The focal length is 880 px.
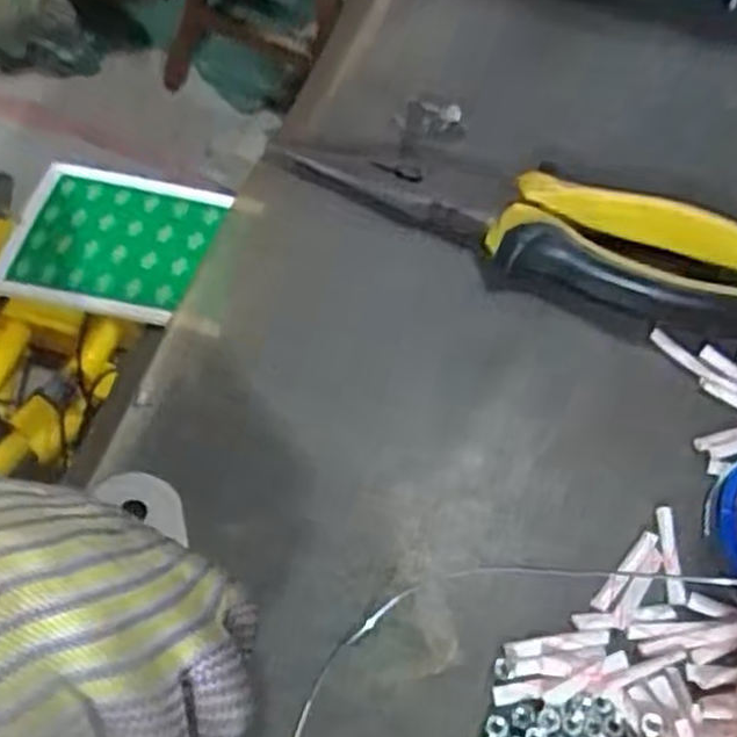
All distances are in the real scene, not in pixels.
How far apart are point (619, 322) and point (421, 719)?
160mm

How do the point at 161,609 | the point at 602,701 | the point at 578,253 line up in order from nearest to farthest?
the point at 161,609
the point at 602,701
the point at 578,253

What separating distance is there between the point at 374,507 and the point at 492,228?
10.9cm

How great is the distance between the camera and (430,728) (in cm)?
24.1

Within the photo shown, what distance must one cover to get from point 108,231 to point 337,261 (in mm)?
90

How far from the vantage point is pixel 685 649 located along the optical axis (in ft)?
0.860

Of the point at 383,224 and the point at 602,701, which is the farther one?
the point at 383,224

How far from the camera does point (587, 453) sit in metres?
0.300

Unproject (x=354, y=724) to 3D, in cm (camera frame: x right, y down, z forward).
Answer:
(-0.4, 10.3, 23.9)

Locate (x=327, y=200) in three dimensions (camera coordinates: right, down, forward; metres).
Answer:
(-0.015, -0.057, 0.332)

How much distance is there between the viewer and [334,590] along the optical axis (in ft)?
0.852

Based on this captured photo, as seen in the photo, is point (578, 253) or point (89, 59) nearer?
point (578, 253)

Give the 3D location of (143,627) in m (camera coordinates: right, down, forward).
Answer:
(-0.049, 0.056, 0.180)

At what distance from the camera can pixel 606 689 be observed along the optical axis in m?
0.251

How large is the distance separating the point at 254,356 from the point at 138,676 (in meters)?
0.140

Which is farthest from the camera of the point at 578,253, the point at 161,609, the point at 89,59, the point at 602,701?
the point at 89,59

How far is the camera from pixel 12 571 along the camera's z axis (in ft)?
0.550

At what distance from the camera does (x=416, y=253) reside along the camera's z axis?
1.066 feet

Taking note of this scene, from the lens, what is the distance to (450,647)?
25.5cm

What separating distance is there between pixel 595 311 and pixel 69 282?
19.2 cm

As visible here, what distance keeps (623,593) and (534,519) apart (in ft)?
0.118

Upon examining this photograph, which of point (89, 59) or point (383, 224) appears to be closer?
point (383, 224)

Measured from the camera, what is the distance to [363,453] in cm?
28.6
